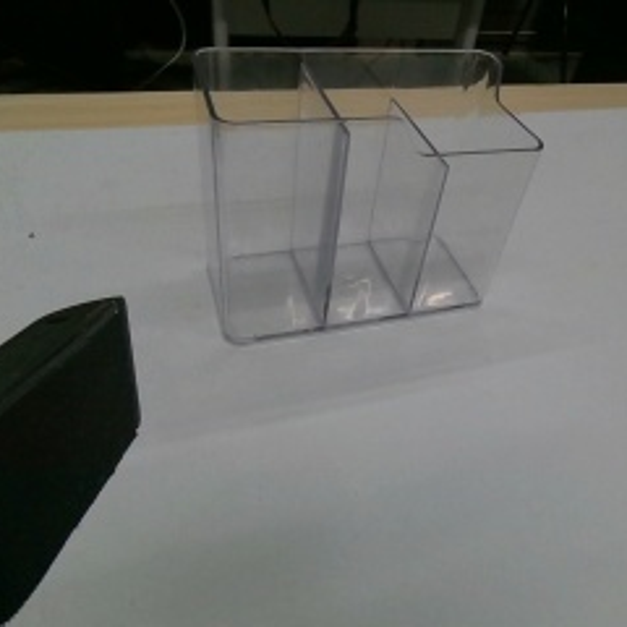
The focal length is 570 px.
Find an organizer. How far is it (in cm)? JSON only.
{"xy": [369, 160], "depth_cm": 19.7}
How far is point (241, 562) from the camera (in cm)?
17.8
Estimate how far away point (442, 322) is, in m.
0.269
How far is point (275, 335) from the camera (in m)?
0.250
